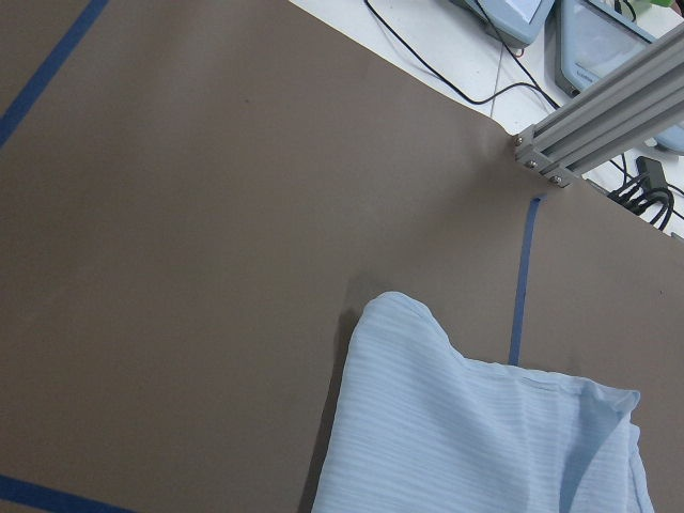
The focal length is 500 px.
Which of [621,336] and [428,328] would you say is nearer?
[428,328]

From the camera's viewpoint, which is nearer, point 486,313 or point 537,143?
point 486,313

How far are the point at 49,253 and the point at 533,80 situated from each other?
0.675 m

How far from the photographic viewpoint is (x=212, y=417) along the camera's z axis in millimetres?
295

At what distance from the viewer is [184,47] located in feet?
1.207

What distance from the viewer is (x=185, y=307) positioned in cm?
30.9

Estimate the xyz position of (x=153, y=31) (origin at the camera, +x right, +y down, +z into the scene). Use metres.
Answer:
(-0.138, -0.166, 0.361)

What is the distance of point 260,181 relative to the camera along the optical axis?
0.360 metres

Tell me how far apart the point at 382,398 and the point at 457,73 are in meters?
0.481

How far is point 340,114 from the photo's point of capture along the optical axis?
411 mm

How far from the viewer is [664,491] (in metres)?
0.434

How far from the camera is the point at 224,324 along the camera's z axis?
0.316 meters

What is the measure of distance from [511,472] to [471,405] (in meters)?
0.059

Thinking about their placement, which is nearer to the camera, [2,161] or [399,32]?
[2,161]

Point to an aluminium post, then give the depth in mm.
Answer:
[555, 160], 468 mm

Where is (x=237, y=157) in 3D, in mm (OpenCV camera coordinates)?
(-75, -73, 358)

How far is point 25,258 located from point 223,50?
0.209 m

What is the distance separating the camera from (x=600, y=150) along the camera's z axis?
1.464 ft
